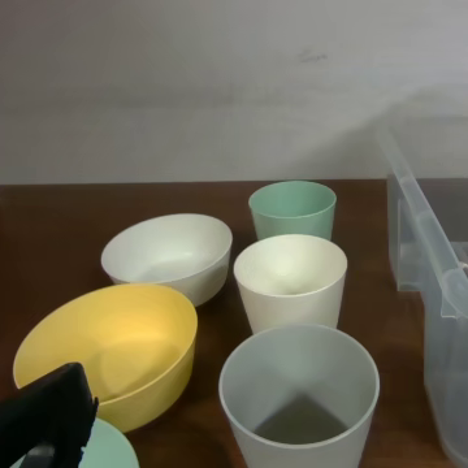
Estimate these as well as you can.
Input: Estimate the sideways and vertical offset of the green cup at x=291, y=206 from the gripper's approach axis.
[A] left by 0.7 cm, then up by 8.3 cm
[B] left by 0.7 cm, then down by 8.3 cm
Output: [B]
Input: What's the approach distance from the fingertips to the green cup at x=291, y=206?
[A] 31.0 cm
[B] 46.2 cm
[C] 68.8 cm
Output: [A]
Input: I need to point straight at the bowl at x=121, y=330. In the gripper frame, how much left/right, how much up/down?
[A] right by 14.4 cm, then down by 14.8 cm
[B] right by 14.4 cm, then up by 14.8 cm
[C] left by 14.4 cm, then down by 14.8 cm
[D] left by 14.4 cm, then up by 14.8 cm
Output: [C]
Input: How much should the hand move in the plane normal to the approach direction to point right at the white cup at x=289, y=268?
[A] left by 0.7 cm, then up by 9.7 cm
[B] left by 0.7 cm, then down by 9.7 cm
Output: [B]
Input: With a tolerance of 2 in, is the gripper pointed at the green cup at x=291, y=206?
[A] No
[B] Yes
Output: [A]
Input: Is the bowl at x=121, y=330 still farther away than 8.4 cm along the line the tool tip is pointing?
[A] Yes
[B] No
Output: [A]
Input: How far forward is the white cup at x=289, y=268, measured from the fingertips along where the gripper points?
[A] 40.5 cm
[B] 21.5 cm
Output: [B]
